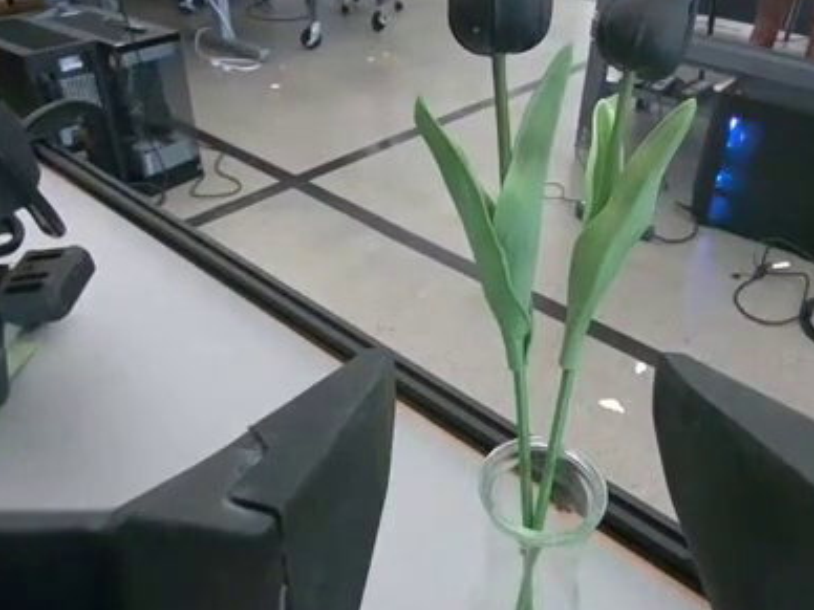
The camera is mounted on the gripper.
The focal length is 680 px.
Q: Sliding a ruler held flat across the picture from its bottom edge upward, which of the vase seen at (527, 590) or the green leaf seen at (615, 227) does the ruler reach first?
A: the vase
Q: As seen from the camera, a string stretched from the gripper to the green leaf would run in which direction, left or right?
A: right
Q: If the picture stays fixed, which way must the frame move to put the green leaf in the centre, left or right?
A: right
